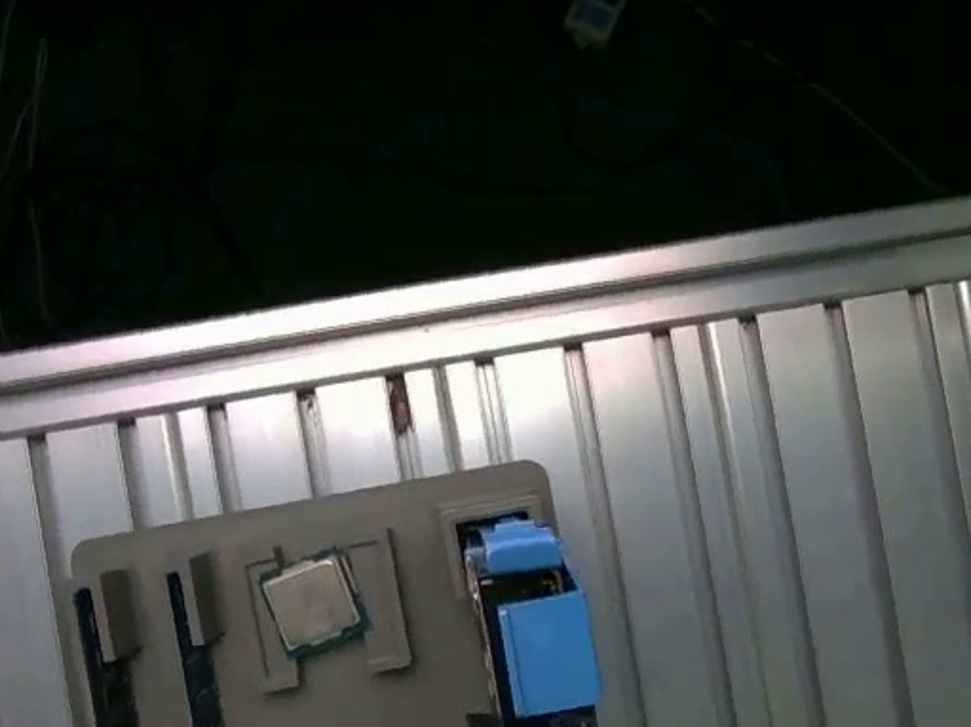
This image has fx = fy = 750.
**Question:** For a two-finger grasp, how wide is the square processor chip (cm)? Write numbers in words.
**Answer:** three centimetres

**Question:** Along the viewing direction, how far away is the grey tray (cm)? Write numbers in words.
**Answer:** thirty-two centimetres

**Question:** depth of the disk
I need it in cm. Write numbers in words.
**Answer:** seventeen centimetres

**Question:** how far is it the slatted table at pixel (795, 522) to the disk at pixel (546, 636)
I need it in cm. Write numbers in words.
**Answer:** twenty centimetres

